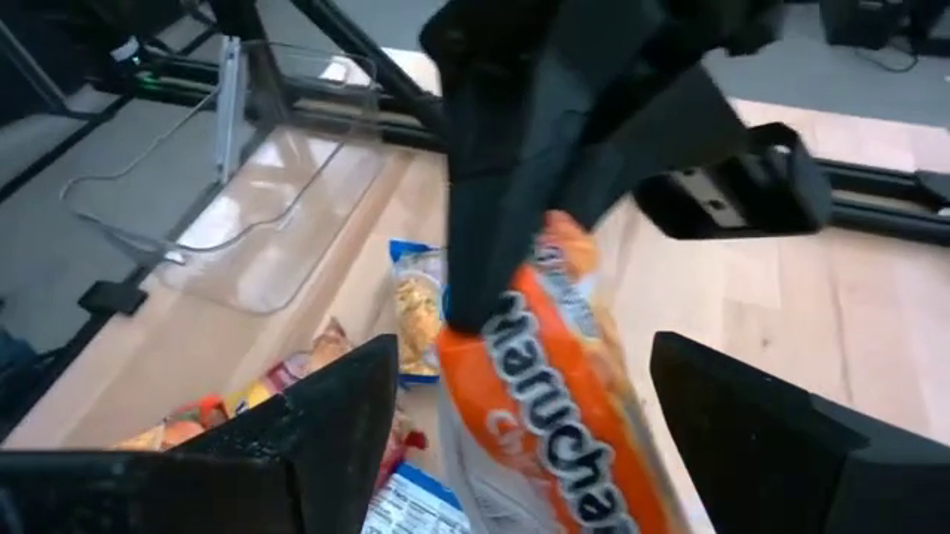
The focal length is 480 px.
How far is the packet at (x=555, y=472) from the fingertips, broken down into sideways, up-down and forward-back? The fingertips need to go 0.5 cm right, 1.3 cm down and 2.3 cm back.
